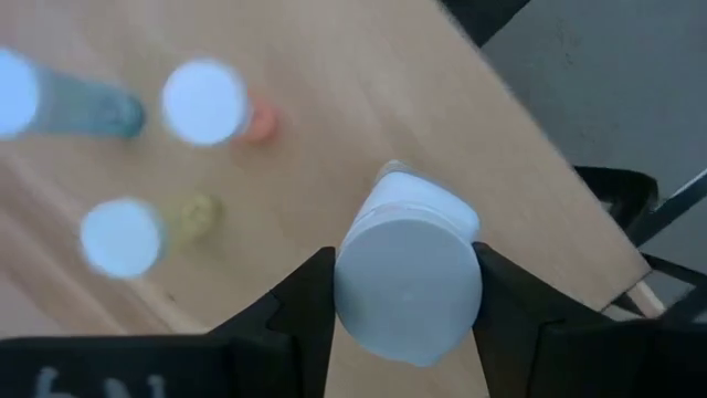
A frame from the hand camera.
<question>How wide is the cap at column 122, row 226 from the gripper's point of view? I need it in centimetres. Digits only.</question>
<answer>2.7</answer>
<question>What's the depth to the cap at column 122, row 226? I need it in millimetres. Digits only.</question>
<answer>115</answer>
